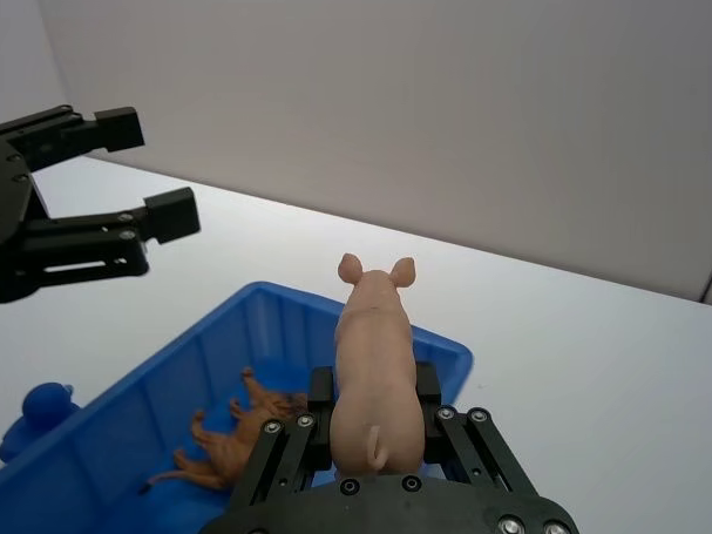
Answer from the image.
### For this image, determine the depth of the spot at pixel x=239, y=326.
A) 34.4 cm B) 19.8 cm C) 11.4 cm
A

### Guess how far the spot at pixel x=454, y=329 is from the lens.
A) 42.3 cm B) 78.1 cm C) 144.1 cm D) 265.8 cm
A

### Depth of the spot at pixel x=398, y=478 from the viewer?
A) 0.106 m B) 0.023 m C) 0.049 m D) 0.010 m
A

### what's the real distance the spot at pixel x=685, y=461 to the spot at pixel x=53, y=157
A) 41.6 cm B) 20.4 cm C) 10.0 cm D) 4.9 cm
A

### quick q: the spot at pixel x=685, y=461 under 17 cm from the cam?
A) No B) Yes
A

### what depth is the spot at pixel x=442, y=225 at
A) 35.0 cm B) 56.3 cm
B

